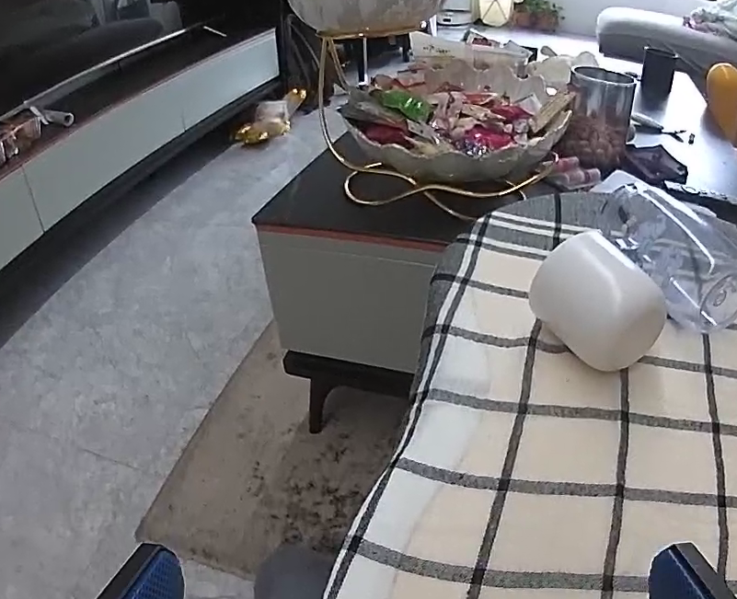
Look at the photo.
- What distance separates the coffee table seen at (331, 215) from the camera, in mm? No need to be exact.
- 688 millimeters
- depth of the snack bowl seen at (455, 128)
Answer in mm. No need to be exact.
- 663 millimeters
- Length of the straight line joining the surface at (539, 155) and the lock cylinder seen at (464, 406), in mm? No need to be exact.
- Lock cylinder not found
